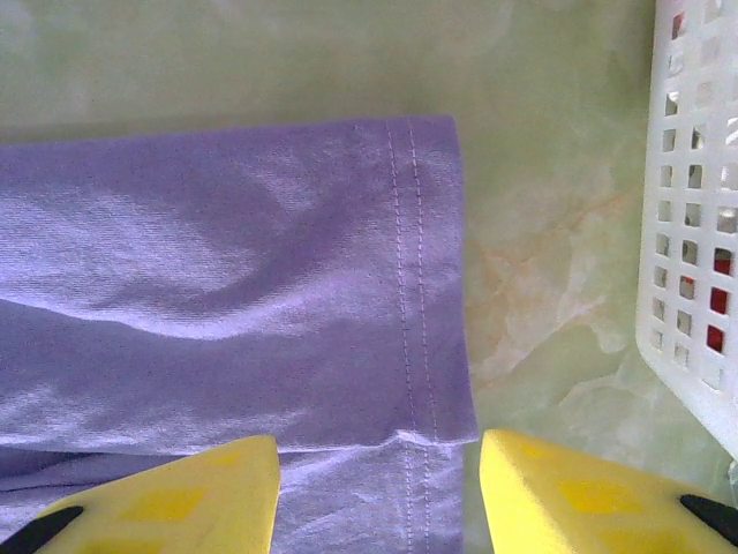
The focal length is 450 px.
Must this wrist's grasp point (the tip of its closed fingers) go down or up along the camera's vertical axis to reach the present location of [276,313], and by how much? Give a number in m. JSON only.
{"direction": "up", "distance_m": 0.026}

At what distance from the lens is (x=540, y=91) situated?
14.6 centimetres

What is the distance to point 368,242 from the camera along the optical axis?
136 millimetres

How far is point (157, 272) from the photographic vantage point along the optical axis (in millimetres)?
130

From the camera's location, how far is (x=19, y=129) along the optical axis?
122mm

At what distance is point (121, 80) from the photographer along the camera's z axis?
4.88 inches

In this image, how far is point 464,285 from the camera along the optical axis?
0.15 metres

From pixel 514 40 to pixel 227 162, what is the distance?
0.10 meters

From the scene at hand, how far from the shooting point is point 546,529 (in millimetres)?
61

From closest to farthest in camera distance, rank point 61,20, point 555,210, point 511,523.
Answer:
point 511,523, point 61,20, point 555,210

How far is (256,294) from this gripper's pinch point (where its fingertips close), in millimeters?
64

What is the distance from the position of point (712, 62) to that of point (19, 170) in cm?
18.3

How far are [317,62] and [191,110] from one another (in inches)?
1.54

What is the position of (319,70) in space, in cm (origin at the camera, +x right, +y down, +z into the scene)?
(-1.6, -6.1, 13.3)

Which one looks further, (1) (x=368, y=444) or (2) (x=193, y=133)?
(1) (x=368, y=444)

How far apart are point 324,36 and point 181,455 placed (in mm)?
137

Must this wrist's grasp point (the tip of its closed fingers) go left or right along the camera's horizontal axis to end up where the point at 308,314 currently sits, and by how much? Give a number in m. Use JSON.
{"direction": "left", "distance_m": 0.022}

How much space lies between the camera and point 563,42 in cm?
14.4

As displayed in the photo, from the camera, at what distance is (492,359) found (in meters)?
0.16

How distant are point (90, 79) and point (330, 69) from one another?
67mm

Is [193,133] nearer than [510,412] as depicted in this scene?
Yes

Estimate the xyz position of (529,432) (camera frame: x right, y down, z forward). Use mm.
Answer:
(61, 59, 172)

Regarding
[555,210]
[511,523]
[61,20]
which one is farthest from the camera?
[555,210]

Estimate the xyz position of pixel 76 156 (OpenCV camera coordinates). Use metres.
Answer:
(-0.080, -0.033, 0.120)

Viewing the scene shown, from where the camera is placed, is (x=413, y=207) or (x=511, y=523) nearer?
(x=511, y=523)

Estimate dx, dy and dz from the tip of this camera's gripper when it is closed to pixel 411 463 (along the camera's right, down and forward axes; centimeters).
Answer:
(1.3, 3.2, 7.2)

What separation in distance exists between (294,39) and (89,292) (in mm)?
94
